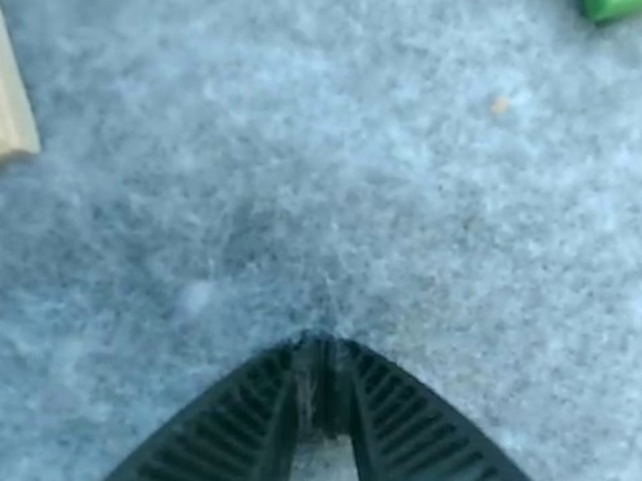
[INFO] lens-to-point (x=454, y=247) distance (centimetres): 12.5
[INFO] point (x=389, y=315) camera distance (centimetres): 12.5
[INFO] point (x=46, y=99) z-depth (centimetres): 12.1
